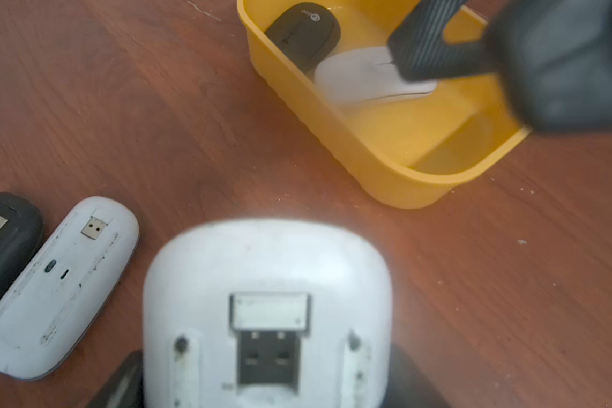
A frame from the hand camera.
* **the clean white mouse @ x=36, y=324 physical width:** 54 millimeters.
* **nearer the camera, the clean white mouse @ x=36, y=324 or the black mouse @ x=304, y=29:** The clean white mouse.
